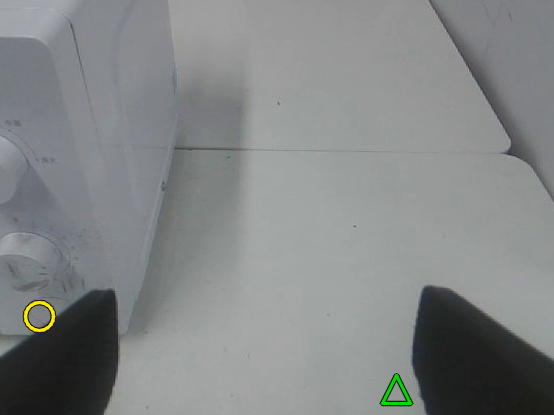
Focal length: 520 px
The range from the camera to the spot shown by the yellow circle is 37.8 cm.
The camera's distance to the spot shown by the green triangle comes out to 39.4 cm.
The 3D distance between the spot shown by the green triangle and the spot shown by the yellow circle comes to 26.7 cm.
